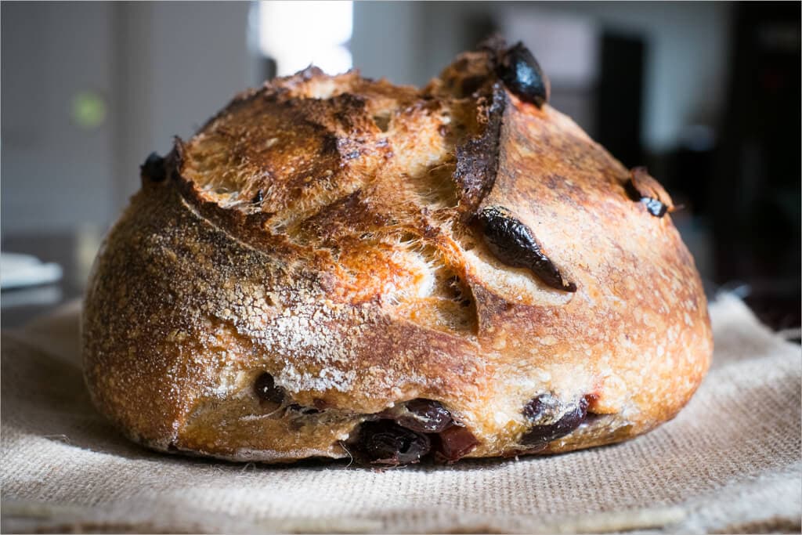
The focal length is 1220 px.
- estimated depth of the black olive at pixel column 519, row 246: 33.5 centimetres
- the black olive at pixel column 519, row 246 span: 3.4 centimetres
